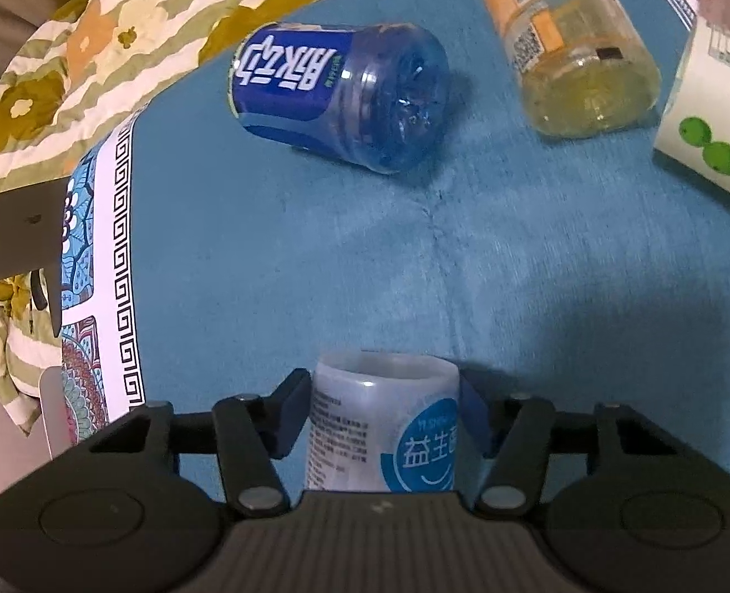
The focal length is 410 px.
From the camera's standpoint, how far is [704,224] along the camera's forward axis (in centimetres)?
13.2

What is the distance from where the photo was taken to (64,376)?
0.304 meters

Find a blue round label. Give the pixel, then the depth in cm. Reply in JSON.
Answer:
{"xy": [428, 455], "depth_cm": 11.7}

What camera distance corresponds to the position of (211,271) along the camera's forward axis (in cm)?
24.2

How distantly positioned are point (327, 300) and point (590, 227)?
12.9cm

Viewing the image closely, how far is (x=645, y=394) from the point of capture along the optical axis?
0.465 feet

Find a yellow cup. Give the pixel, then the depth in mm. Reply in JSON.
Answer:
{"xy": [570, 39], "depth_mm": 107}

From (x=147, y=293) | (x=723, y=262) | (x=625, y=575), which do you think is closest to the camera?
(x=625, y=575)

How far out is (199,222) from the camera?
24.9 centimetres

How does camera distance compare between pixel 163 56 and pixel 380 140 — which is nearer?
pixel 380 140

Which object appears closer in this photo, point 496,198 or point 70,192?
point 496,198

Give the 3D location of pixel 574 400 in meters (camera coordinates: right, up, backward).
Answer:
(0.088, -0.045, -0.155)

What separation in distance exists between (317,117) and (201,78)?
0.180 m

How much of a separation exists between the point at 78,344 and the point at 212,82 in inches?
10.10

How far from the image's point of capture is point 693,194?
0.440 feet

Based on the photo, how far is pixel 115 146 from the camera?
12.06 inches

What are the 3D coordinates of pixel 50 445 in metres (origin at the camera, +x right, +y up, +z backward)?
(-0.284, -0.136, -0.274)

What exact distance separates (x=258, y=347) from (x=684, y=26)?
11.61 inches

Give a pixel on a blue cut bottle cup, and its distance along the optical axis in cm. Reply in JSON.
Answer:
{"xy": [343, 95], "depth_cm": 14.0}

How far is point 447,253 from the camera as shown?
0.596ft
